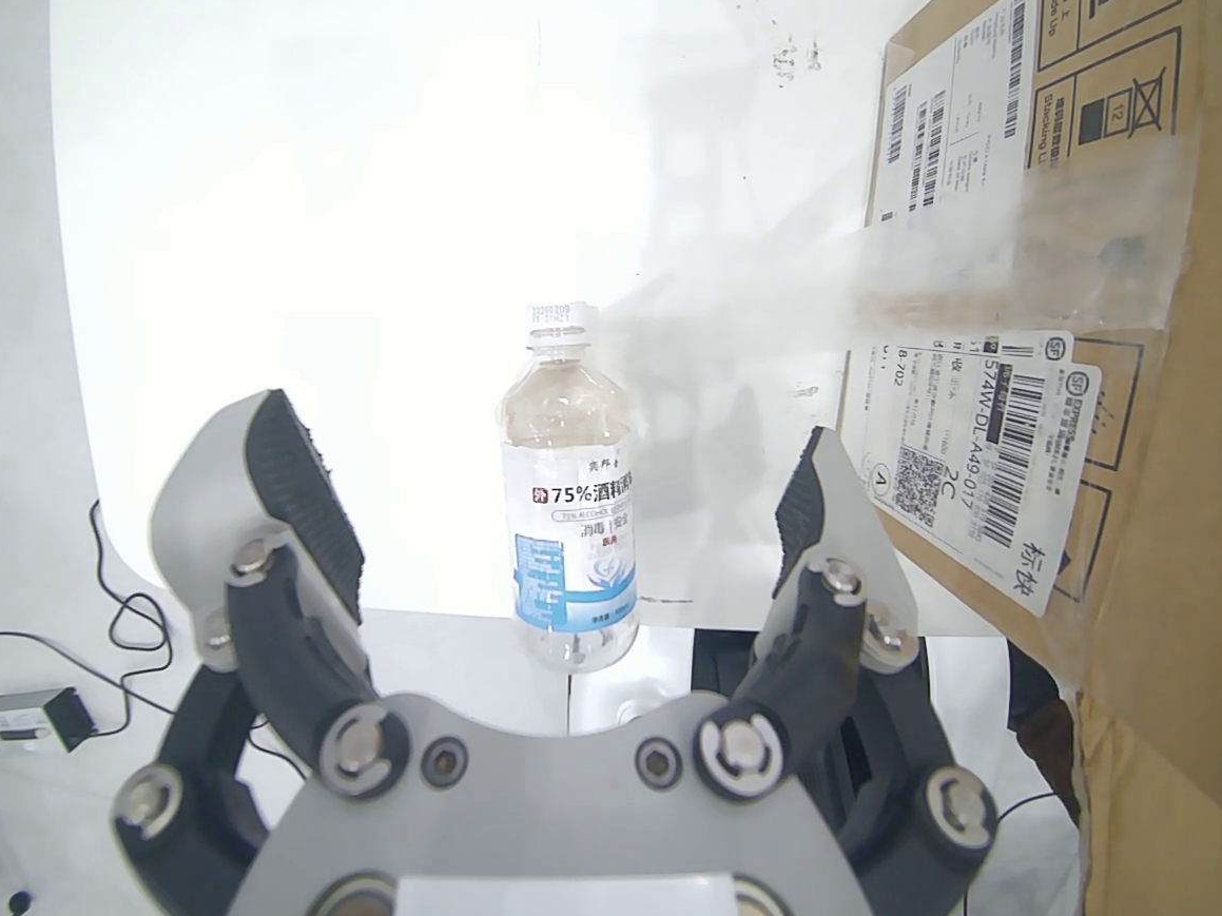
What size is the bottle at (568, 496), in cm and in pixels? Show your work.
Physical size: about 17.1 cm
Opposite edges: (559, 303), (577, 672)
Size in the image = sqrt((577 - 559)^2 + (672 - 303)^2) = 369 px
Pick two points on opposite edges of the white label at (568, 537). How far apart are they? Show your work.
Physical size: about 5.5 cm
Opposite edges: (510, 539), (632, 535)
Size in the image = sqrt((632 - 510)^2 + (539 - 535)^2) = 122 px
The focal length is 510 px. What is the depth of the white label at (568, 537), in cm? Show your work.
Depth = focal length * physical size / size in the image = 510 * 5.5 / 122 = 23.0 cm
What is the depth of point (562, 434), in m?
0.214
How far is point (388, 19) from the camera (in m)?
0.245
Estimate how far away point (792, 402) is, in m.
0.276
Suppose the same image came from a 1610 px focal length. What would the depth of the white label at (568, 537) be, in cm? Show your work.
Depth = focal length * physical size / size in the image = 1610 * 5.5 / 122 = 72.6 cm
